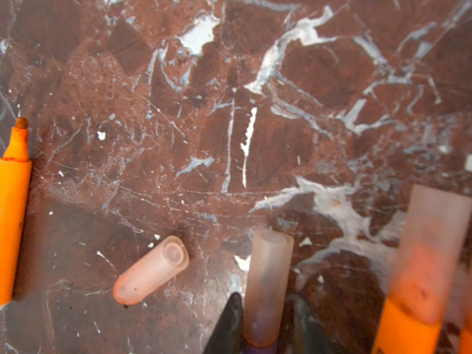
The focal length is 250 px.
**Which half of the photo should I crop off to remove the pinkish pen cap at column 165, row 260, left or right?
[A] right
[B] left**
B

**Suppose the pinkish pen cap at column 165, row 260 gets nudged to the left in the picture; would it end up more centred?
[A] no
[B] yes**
A

